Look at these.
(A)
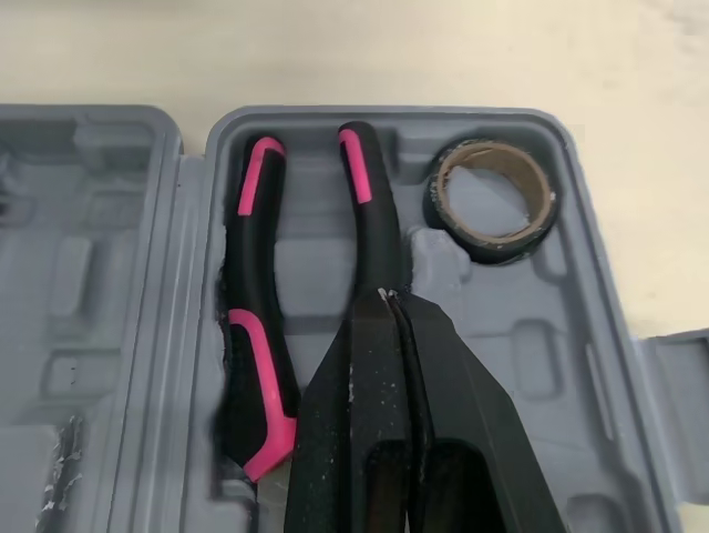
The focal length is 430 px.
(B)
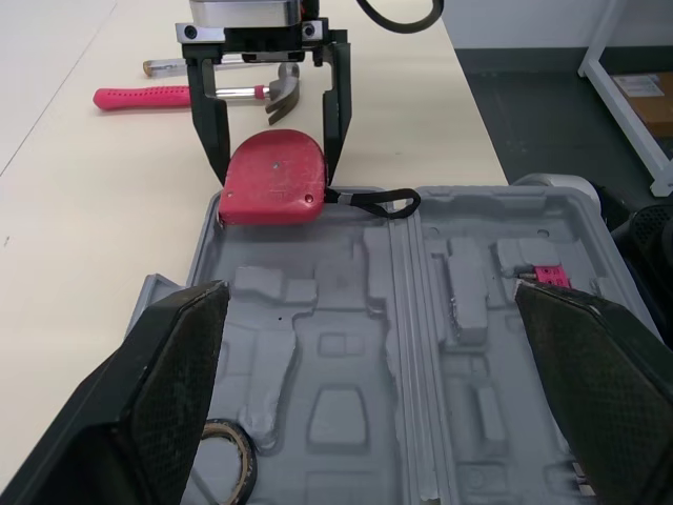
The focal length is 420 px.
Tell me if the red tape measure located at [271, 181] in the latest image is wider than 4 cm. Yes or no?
Yes
